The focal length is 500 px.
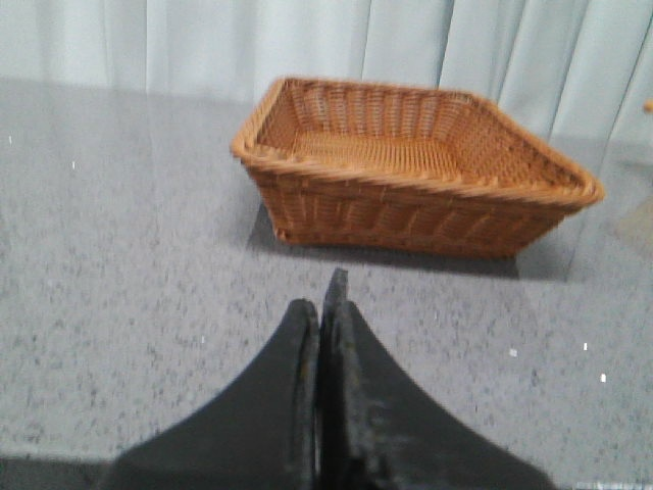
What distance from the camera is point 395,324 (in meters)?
0.273

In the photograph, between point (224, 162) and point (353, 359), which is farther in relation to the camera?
point (224, 162)

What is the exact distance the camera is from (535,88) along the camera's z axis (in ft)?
2.487

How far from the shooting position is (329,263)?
0.327 metres

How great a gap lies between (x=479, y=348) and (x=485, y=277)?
0.081 metres

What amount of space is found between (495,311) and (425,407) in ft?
0.799

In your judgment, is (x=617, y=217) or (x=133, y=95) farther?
(x=133, y=95)

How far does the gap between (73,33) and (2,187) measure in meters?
0.418

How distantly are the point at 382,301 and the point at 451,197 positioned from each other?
7.5 centimetres

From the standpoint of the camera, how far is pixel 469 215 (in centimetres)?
31.4

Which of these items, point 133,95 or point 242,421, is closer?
point 242,421

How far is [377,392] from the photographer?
0.071 m

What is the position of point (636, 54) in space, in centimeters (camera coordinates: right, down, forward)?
(44.9, -24.4, 73.3)

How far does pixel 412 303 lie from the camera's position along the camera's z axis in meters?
0.293

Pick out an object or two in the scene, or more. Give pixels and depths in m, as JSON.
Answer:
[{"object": "brown wicker basket", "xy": [408, 174], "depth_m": 0.297}]

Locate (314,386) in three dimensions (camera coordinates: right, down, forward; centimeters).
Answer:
(-0.2, 3.1, 9.4)

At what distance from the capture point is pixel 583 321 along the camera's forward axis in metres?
0.295

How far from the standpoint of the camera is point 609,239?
1.358 feet
